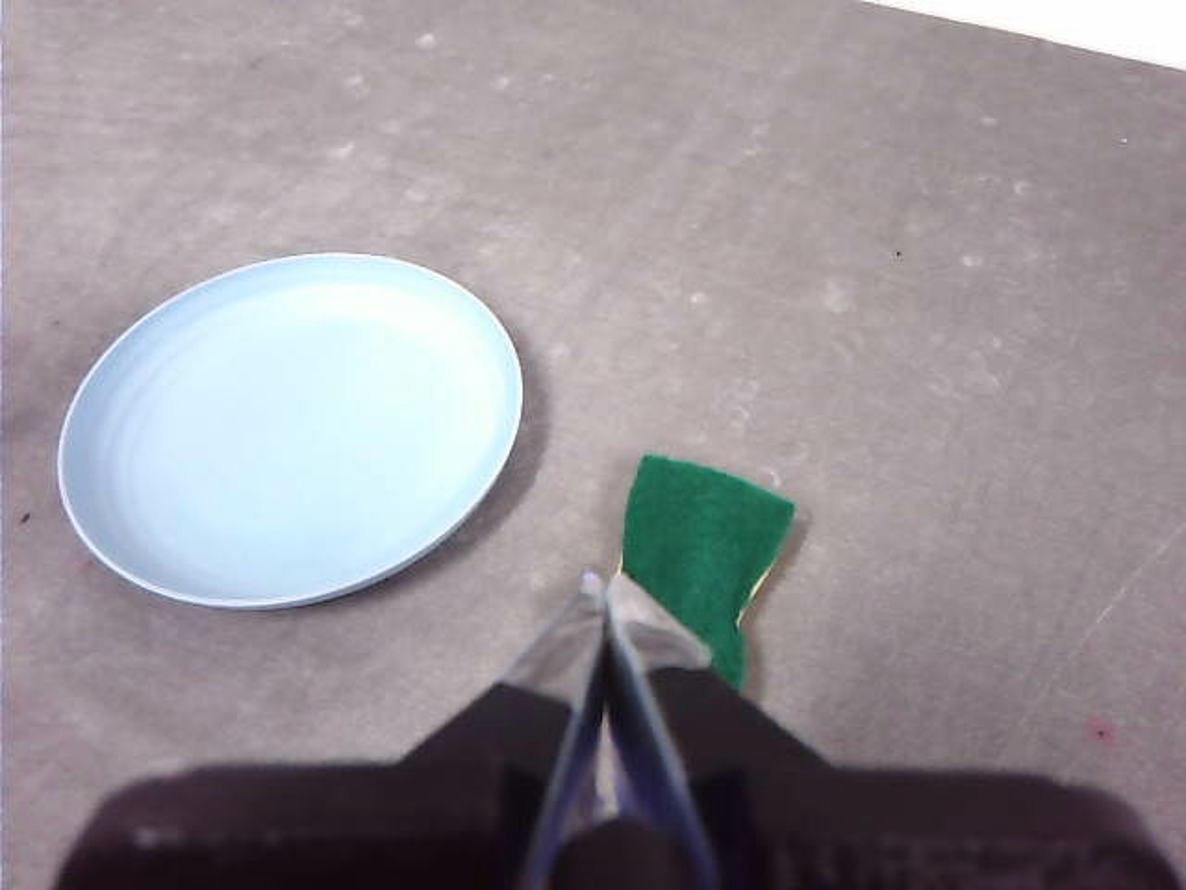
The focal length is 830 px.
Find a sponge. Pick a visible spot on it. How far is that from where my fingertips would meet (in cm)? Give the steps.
Where the fingertips would meet: pixel (606, 603), depth ≈ 13.4 cm
Sponge: pixel (706, 533), depth ≈ 33.1 cm
Ahead = object depth - fingertip depth = 33.1 - 13.4 = 19.7 cm
Right of the fingertips ≈ 4.0 cm
Down from the fingertips ≈ 1.0 cm
Total distance = √(ahead² + right² + down²) = √(19.7² + 4.0² + 1.0²) = 20.1 cm
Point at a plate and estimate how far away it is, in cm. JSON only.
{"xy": [293, 427], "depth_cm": 39.9}
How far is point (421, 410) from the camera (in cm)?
40.6
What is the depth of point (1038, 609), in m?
0.353
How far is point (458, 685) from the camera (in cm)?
33.3
